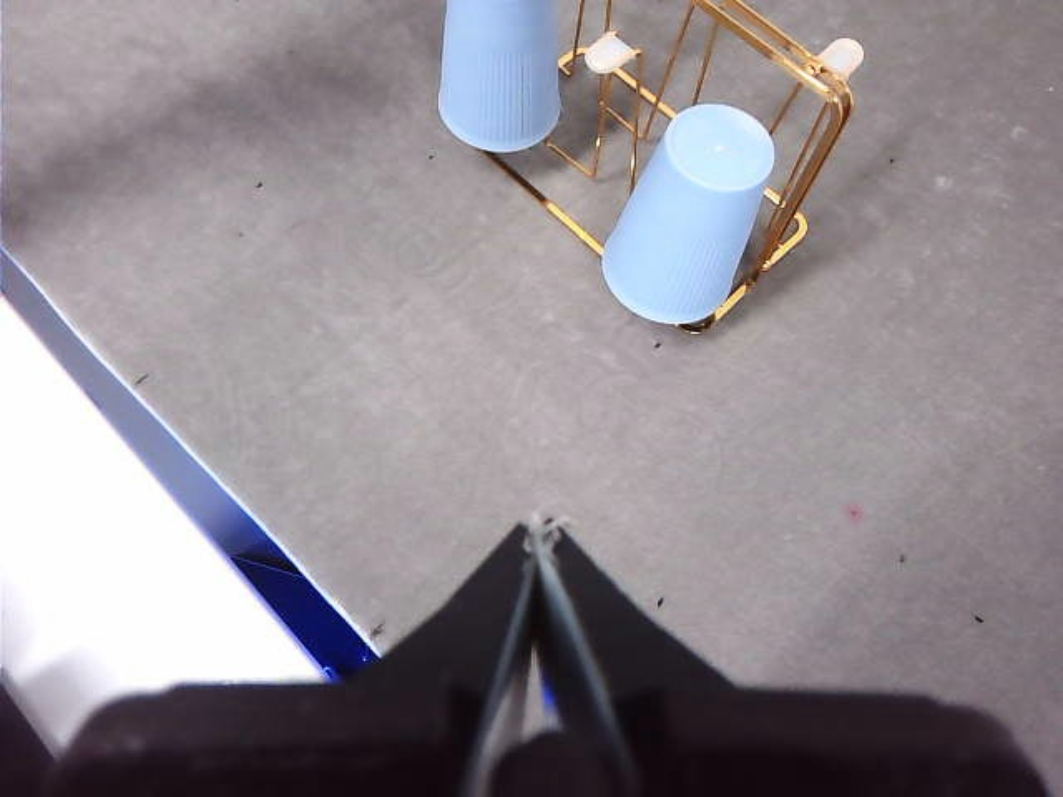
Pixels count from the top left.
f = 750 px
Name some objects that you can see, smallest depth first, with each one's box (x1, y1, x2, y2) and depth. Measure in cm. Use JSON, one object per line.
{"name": "light blue plastic cup", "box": [603, 105, 774, 324], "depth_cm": 39.9}
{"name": "light blue plastic cup", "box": [438, 0, 561, 153], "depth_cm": 44.7}
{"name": "gold wire rack", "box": [485, 0, 854, 334], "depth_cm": 45.6}

